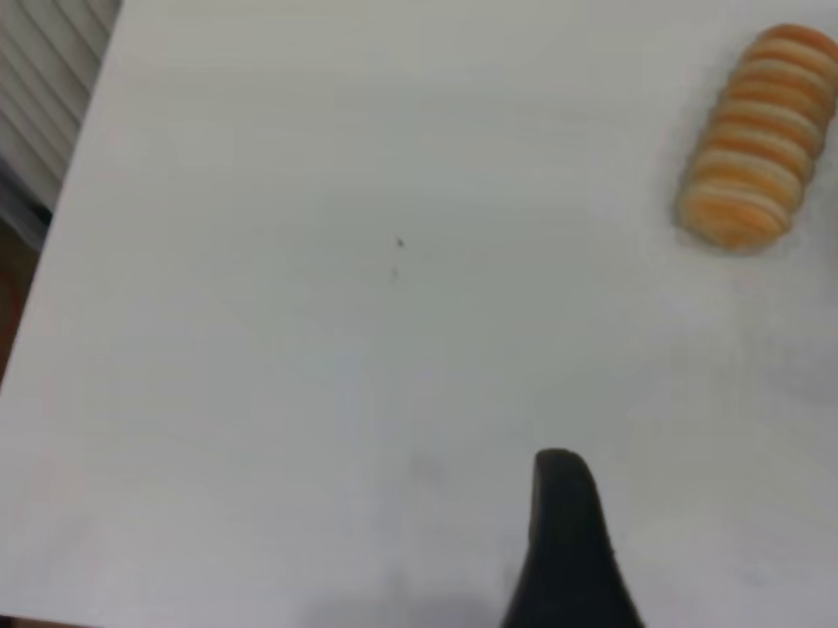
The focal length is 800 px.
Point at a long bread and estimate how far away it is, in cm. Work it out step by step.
Location: (757, 136)
Opposite edges: (719, 248), (805, 27)
Span in the image = √((805 − 719)² + (248 − 27)²) = 237 px
Physical span ≈ 14.5 cm
Distance = focal length × physical span / span in the image = 800 × 14.5 / 237 = 48.9 cm
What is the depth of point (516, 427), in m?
0.440
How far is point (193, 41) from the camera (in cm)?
54.6
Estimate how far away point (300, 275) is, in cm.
48.1
